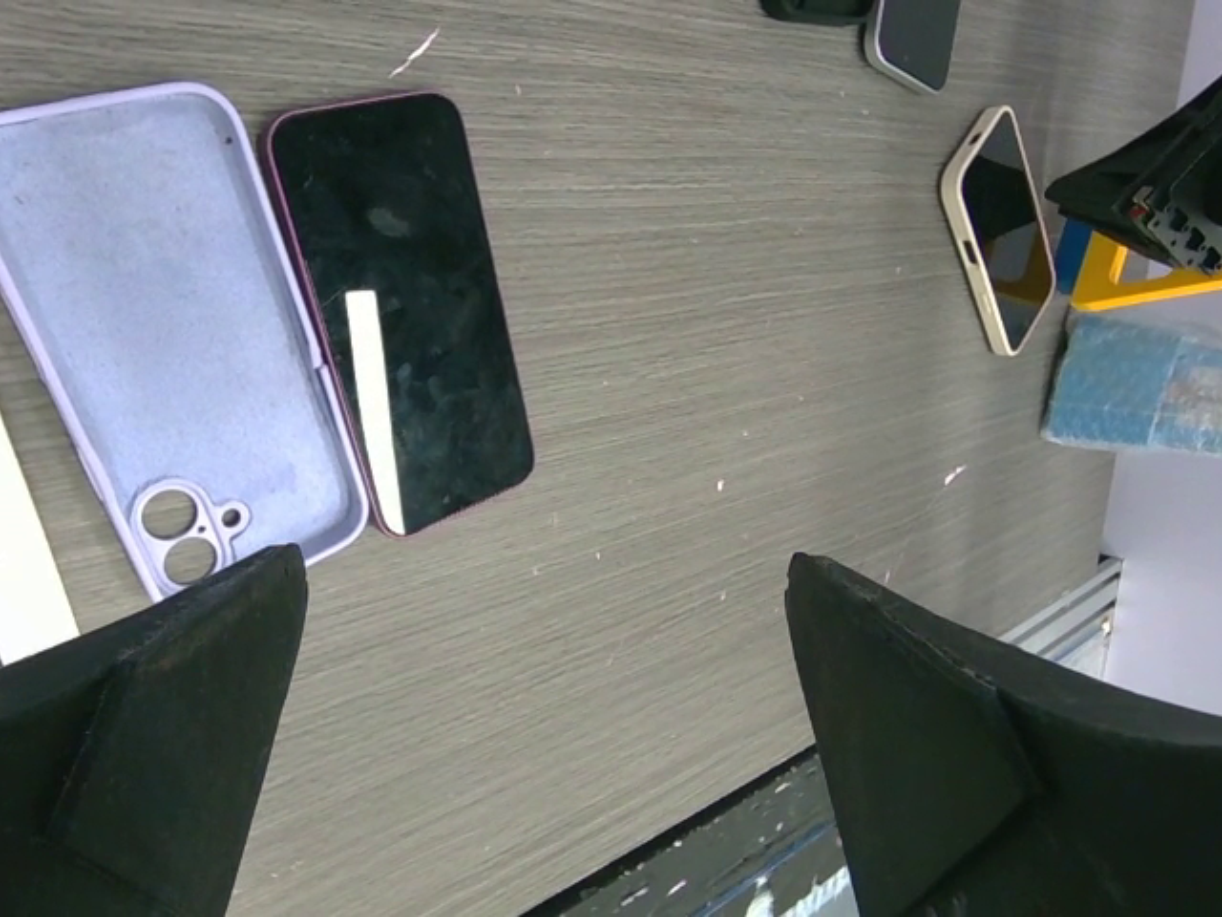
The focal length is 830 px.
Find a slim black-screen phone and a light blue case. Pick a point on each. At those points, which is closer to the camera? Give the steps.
Slim black-screen phone: pixel (369, 161), depth ≈ 26.7 cm
Light blue case: pixel (104, 182), depth ≈ 22.8 cm
Compare the depths: 22.8 < 26.7
Closer to the camera: light blue case
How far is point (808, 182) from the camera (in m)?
0.41
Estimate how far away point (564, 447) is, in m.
0.35
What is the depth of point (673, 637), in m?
0.42
